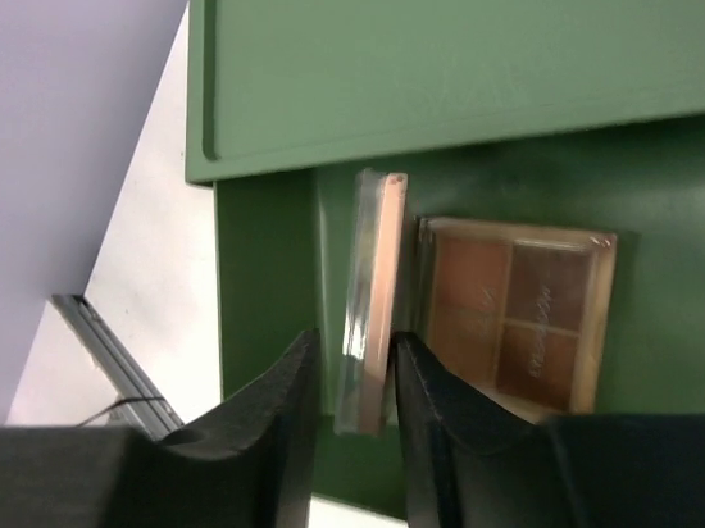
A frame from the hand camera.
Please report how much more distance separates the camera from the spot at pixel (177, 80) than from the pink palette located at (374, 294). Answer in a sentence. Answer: How much farther the spot at pixel (177, 80) is than the pink palette located at (374, 294) from the camera: 40.5 cm.
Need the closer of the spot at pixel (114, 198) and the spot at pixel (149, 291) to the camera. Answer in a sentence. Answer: For the spot at pixel (114, 198) versus the spot at pixel (149, 291), closer to the camera is the spot at pixel (149, 291).
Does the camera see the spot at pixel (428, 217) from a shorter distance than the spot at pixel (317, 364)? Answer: Nope.
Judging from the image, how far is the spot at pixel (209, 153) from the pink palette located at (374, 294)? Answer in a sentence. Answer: The actual distance between the spot at pixel (209, 153) and the pink palette located at (374, 294) is close to 8.1 cm.
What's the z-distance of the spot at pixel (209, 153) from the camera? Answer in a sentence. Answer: Relative to the camera, the spot at pixel (209, 153) sits at a depth of 16.8 cm.
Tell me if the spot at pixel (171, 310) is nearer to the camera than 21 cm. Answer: Nope.
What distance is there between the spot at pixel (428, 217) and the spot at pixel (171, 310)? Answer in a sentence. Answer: The straight-line distance between the spot at pixel (428, 217) and the spot at pixel (171, 310) is 40.8 cm.
